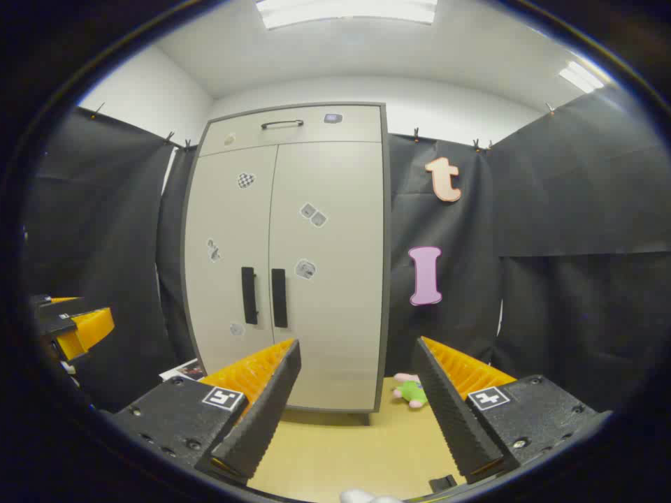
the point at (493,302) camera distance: 99.6 cm
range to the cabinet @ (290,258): 49.5 cm
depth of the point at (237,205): 50.6 cm
